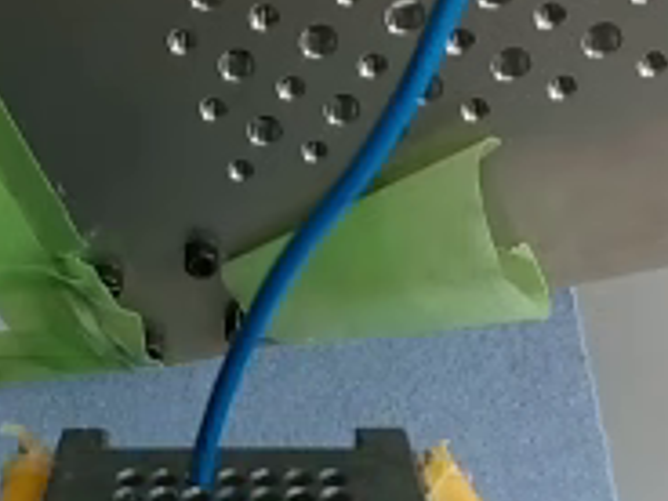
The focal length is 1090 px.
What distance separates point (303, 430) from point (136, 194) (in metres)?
0.133

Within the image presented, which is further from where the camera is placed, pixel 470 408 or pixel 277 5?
pixel 470 408

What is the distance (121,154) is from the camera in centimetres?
28.4

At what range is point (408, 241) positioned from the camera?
0.296 m

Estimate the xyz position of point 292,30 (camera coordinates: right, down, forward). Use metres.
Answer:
(-0.010, -0.051, 0.259)

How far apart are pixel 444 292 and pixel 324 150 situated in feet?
0.171

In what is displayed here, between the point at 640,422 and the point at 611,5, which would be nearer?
the point at 611,5

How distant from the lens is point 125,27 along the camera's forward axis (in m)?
0.257

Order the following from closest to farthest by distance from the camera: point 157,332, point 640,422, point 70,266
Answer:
point 70,266 → point 157,332 → point 640,422

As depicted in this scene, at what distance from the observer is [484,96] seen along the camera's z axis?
0.273m

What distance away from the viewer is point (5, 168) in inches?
11.34

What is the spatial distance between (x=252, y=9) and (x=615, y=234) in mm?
119

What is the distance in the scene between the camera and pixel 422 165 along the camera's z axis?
28.8 cm

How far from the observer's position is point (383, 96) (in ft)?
0.895

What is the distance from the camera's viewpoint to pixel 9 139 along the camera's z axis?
0.281 metres

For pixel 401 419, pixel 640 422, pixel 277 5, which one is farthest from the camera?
pixel 640 422

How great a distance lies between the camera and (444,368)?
0.387 metres

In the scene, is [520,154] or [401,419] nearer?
[520,154]

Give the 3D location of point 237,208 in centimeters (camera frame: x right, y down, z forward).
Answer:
(-2.6, -1.1, 29.7)

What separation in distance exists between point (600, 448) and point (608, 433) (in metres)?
0.039

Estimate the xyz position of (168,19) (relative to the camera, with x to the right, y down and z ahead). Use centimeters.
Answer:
(-3.8, -5.3, 25.6)

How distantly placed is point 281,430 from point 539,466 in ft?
0.326

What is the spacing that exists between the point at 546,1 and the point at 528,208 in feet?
0.203
